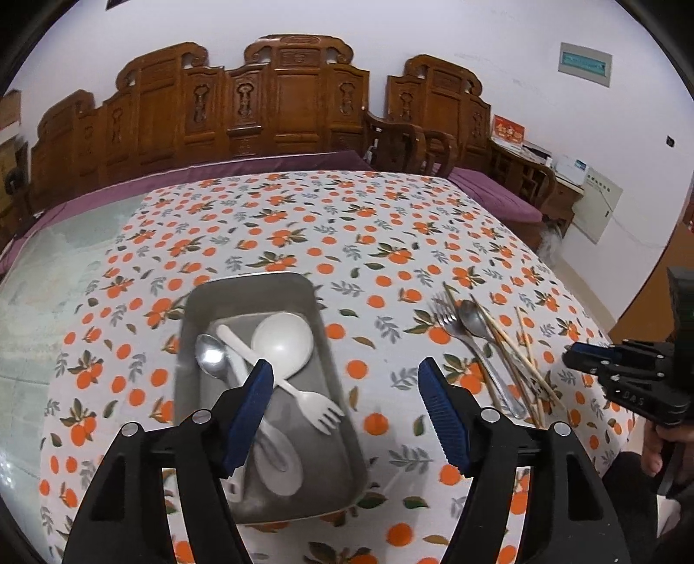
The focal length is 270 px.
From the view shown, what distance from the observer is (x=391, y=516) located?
15.0cm

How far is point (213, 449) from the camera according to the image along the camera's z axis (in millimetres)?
61

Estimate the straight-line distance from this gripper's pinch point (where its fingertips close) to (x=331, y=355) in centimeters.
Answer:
9.0

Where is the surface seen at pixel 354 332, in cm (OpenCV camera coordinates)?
(0.9, 3.9, 28.0)

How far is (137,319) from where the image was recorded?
24.9 centimetres

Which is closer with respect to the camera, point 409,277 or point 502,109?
point 409,277

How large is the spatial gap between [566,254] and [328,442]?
1.985 m

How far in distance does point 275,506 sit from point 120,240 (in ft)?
1.638

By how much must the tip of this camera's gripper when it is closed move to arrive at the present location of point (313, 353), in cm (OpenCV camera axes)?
(-3.1, 2.1, 12.2)

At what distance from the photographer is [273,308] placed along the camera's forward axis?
10.81 inches

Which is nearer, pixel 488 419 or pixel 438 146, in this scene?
pixel 488 419

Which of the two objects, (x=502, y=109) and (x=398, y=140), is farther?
(x=502, y=109)

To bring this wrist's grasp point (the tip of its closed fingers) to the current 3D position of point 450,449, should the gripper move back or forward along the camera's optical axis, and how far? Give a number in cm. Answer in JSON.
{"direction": "back", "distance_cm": 5.7}

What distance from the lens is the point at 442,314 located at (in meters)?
0.312

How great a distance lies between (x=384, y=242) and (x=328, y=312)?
0.175 metres

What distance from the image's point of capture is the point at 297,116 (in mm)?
1034

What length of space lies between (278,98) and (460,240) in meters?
1.095

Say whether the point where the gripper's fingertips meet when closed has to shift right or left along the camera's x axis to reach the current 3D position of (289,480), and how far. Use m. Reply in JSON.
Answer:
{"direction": "left", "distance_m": 0.040}

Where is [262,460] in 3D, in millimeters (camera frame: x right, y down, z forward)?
(-63, 124, 166)

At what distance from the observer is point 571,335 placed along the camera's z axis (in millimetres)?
307

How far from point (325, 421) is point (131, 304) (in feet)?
0.929

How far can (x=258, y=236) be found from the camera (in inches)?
15.38

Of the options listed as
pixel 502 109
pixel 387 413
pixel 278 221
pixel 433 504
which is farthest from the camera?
pixel 502 109

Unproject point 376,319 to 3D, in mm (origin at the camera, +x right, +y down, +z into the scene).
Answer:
(34, 27, 296)

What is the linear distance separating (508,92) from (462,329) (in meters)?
1.825

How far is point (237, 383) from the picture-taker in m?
0.217

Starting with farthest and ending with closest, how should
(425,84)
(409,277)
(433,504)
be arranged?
(425,84) → (409,277) → (433,504)
